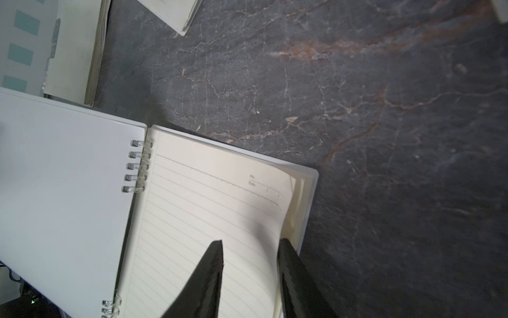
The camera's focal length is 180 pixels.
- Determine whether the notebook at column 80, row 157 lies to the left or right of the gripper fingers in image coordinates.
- Left
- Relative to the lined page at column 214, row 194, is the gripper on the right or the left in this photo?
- Right
